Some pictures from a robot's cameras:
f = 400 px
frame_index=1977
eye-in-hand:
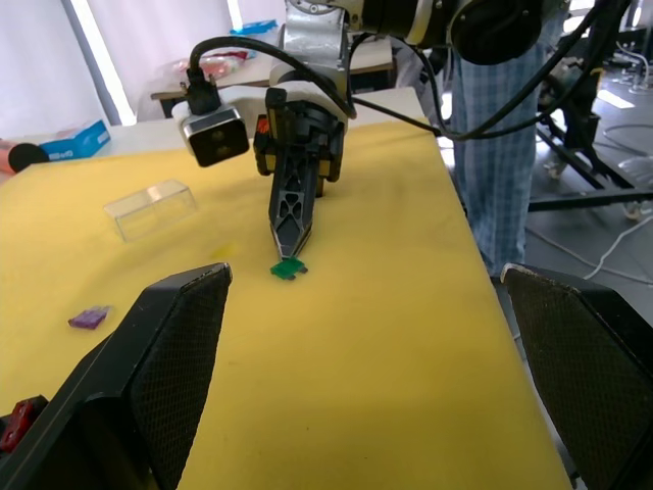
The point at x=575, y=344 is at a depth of 74 millimetres.
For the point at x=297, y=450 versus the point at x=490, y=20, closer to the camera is the point at x=297, y=450.
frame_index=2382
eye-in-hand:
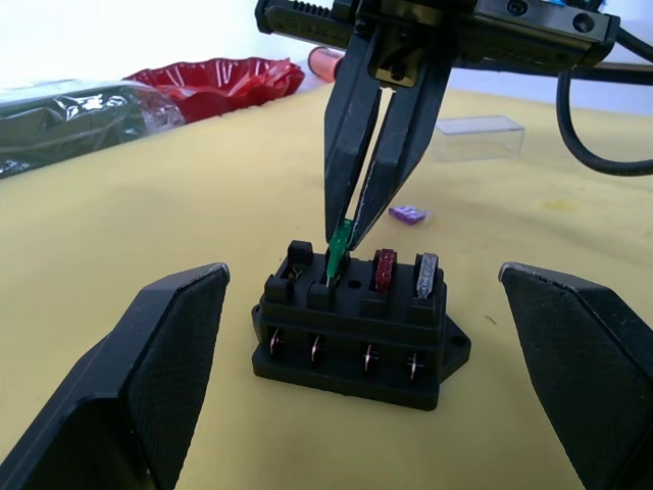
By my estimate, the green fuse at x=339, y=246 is 139 millimetres from the camera.
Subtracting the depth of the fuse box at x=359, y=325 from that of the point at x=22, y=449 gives -86 millimetres.
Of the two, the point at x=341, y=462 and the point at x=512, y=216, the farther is the point at x=512, y=216.
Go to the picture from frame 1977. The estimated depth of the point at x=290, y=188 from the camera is 279 millimetres.
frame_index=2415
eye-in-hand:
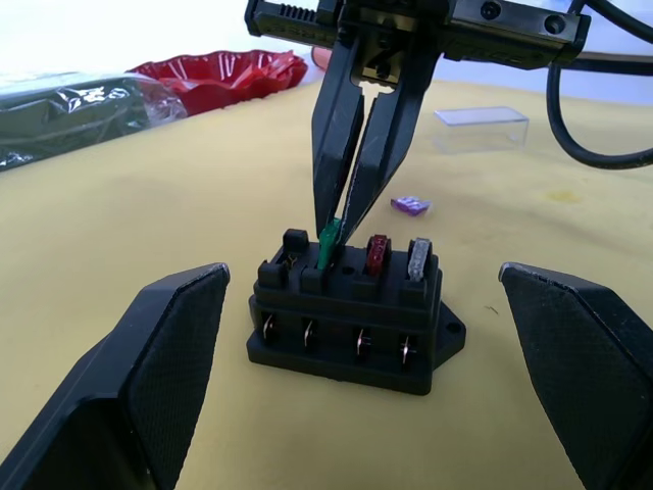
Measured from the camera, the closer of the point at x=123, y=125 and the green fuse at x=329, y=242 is the green fuse at x=329, y=242.
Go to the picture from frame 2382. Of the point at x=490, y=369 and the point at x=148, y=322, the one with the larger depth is the point at x=490, y=369.
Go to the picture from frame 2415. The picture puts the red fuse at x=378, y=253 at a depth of 142 millimetres.
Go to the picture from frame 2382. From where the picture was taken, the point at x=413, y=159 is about 129 millimetres away.
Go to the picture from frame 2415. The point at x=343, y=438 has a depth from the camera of 124 millimetres.
